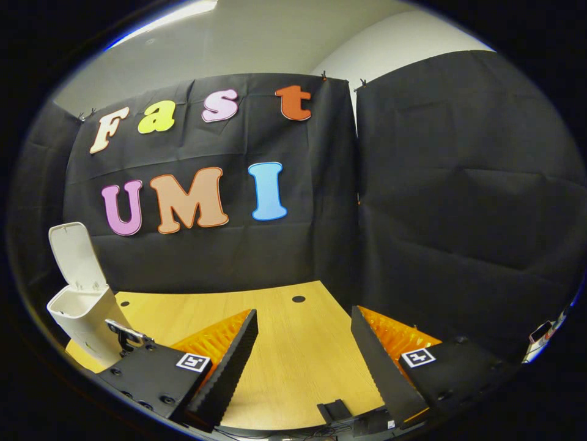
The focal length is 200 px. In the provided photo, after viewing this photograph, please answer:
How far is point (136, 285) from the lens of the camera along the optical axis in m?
0.733

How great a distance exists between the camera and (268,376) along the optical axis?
33.3 centimetres

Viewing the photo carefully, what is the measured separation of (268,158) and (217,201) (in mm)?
297

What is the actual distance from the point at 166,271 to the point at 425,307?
111.6cm

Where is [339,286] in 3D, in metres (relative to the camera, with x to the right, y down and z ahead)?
(0.235, 0.377, 0.964)

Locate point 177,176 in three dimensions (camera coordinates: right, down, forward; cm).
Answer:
(-50.0, -22.7, 75.0)

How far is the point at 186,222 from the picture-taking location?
77.8 centimetres

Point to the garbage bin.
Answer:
[85, 312]

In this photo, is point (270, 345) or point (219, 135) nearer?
point (270, 345)

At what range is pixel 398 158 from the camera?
0.678 metres

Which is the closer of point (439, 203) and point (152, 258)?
point (439, 203)

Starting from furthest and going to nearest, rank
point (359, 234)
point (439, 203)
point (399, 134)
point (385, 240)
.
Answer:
point (359, 234)
point (385, 240)
point (399, 134)
point (439, 203)

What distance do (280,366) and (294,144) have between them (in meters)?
0.927

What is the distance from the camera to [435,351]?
0.056 metres

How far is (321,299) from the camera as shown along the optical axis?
0.746 meters

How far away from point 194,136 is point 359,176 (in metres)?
0.792

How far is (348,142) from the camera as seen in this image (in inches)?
35.05

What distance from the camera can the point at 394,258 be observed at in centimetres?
74.6
